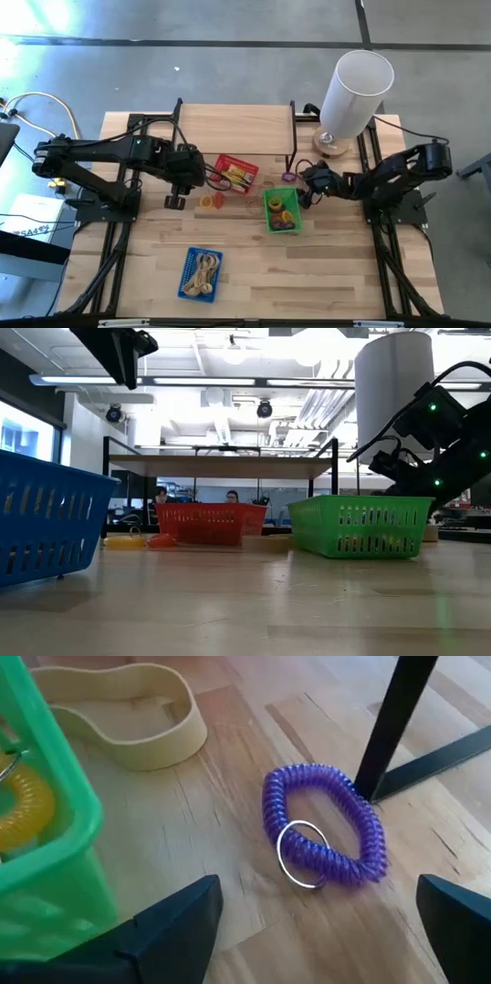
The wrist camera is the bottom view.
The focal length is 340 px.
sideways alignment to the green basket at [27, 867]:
left by 5.4cm
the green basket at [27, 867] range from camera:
5.4cm
